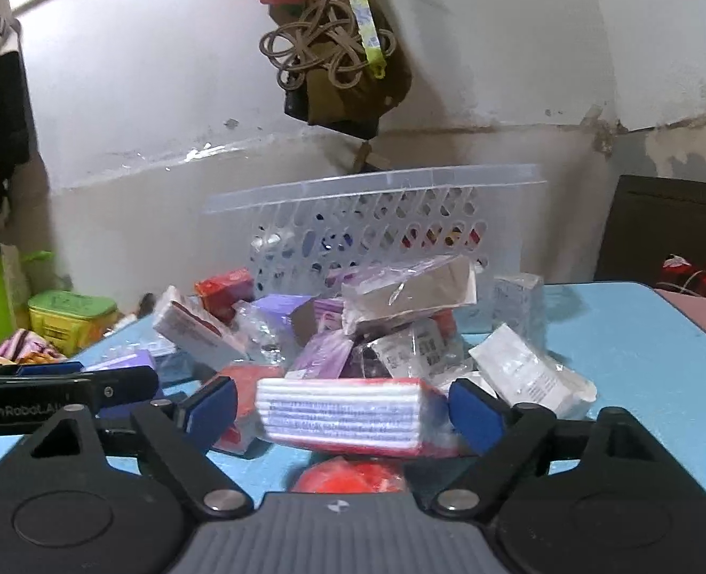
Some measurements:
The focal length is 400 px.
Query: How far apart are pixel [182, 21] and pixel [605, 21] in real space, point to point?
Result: 1340 millimeters
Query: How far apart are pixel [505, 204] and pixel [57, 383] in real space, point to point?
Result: 278 millimeters
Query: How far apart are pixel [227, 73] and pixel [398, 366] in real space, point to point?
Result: 1011 millimeters
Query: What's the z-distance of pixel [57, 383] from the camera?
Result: 117 millimeters
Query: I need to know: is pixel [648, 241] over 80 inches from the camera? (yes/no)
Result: No
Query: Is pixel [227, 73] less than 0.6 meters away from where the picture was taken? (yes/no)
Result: No
